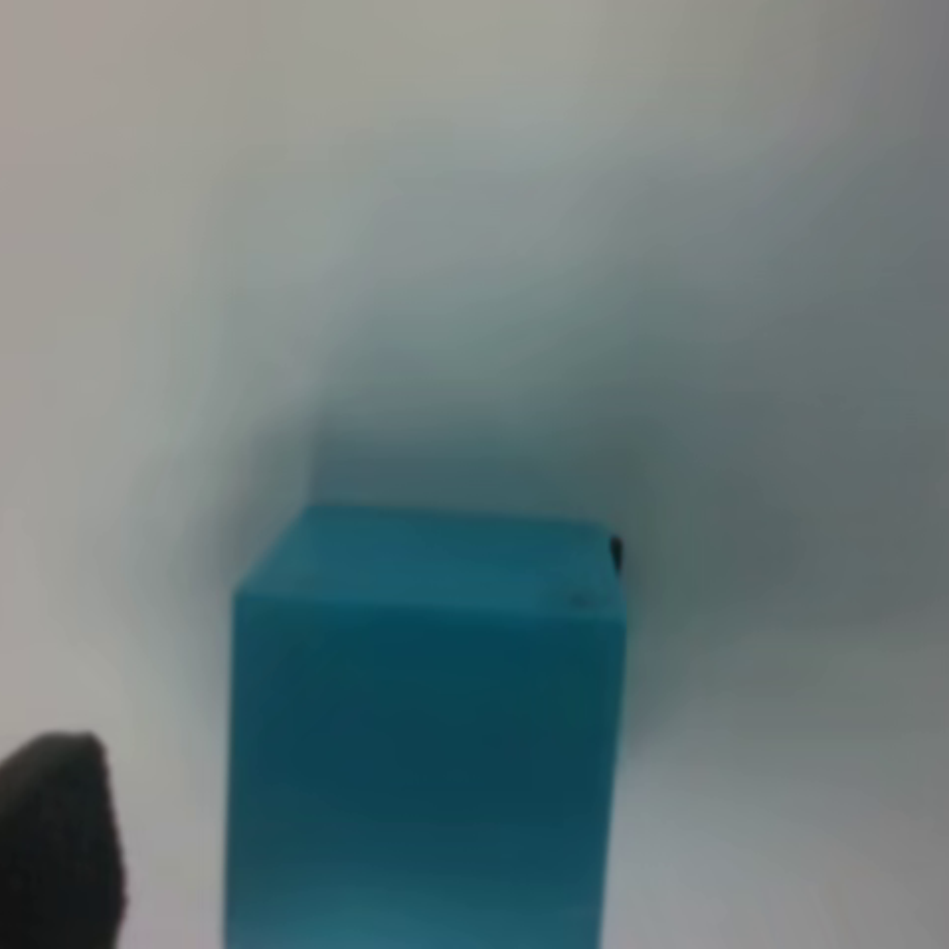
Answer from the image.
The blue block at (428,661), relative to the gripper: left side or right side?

Looks like left.

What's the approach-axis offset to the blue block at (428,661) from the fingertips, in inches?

That'd be 0.3 inches.

